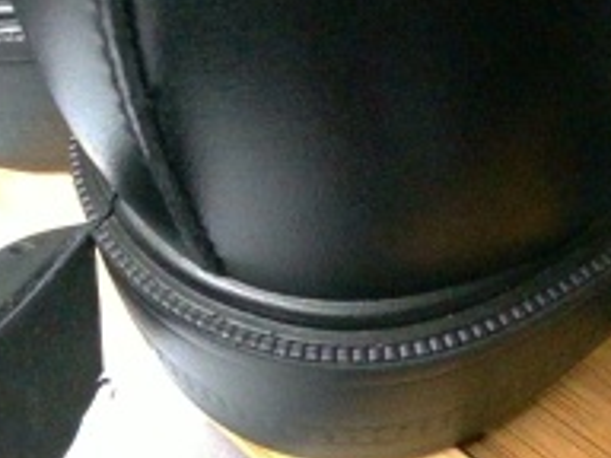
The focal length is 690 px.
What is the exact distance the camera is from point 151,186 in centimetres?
7.9

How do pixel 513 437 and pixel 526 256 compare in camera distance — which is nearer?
pixel 526 256

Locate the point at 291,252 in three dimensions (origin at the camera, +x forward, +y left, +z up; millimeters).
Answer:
(78, 2, -3)

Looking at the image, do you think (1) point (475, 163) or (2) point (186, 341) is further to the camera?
(2) point (186, 341)

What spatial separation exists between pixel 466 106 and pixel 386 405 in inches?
1.69

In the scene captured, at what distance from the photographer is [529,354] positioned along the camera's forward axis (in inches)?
3.58

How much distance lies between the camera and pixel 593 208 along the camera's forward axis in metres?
0.083

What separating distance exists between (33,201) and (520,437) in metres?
0.103

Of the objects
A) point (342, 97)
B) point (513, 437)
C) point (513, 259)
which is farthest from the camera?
point (513, 437)

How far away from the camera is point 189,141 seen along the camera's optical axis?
0.229 feet

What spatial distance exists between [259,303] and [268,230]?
0.044ft

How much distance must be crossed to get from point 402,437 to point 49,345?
0.157ft

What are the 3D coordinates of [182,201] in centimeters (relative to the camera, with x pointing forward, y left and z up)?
(7.8, 1.4, 0.3)

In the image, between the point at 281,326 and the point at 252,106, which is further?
the point at 281,326

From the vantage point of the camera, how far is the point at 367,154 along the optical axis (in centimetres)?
6.6

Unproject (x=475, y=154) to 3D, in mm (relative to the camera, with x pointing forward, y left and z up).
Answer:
(67, -17, 7)

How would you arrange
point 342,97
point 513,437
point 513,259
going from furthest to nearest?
point 513,437 → point 513,259 → point 342,97

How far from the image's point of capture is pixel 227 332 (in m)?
0.087

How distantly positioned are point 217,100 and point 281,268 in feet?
0.081

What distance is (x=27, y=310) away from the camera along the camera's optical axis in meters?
0.073

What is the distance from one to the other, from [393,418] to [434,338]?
0.57 inches

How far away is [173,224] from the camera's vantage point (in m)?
0.084

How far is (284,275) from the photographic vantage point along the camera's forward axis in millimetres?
83
